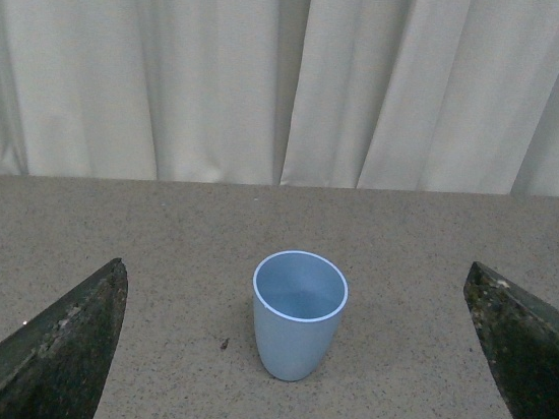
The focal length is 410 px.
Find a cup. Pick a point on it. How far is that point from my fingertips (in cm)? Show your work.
Where the fingertips would meet: pixel (296, 273), depth ~ 10.2 cm
Cup: pixel (300, 287), depth ~ 38.9 cm
Ahead = object depth - fingertip depth = 38.9 - 10.2 = 28.7 cm
Right of the fingertips ~ 3.3 cm
Down from the fingertips ~ 6.6 cm
Distance = sqrt(ahead**2 + right**2 + down**2) = sqrt(28.7**2 + 3.3**2 + 6.6**2) = 29.6 cm
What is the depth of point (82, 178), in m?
0.658
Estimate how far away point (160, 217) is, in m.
0.582
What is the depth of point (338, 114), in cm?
60.6
